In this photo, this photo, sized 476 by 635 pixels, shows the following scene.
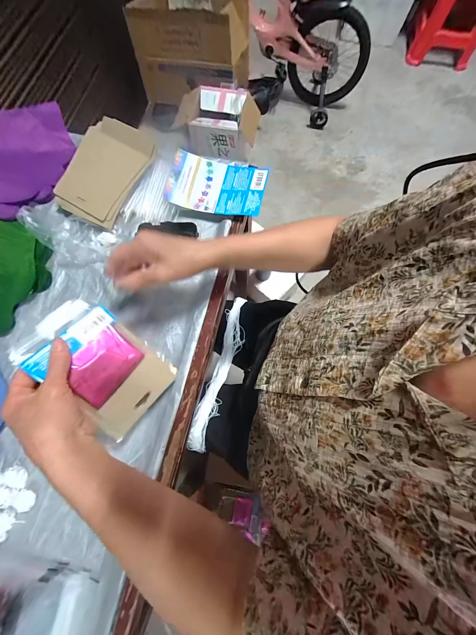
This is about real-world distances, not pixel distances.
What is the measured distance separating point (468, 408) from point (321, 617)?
178mm

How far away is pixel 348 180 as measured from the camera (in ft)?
4.699

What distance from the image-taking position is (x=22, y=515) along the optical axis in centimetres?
34.4

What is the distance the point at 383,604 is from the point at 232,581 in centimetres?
13.0

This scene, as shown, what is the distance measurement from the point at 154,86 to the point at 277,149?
734 mm

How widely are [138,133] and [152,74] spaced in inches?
47.95

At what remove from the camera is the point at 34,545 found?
34.2 cm

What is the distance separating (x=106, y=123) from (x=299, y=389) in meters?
0.591

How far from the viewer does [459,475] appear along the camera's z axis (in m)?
0.134

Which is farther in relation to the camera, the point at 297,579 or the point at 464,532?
the point at 297,579

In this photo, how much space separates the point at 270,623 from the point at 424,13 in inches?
120.19

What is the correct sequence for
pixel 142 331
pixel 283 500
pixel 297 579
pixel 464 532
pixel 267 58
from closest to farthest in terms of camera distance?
pixel 464 532 < pixel 297 579 < pixel 283 500 < pixel 142 331 < pixel 267 58

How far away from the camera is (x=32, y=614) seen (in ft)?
1.040

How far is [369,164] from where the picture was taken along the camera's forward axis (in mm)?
1468

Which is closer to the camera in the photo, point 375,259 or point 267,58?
point 375,259

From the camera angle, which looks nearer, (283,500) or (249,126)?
(283,500)

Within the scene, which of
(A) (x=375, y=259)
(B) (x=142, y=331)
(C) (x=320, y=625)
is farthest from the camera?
(B) (x=142, y=331)

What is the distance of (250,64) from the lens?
1.424 m

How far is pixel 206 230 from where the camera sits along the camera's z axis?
1.595ft

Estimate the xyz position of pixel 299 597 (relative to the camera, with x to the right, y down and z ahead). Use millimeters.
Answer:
(47, 217, 191)

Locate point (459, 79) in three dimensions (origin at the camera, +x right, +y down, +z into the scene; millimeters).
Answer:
(1555, -1670, 1732)

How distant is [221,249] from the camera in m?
0.330

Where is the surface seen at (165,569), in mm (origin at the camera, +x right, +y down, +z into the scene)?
(-63, 220, 215)
